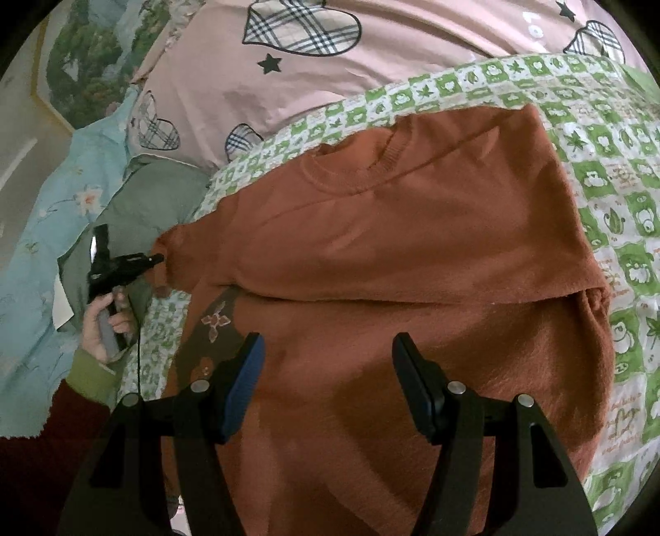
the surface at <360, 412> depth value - 6.3 in
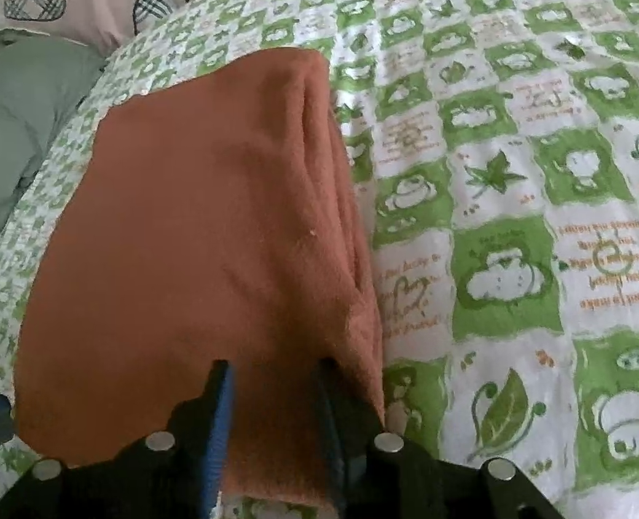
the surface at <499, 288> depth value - 4.7 in
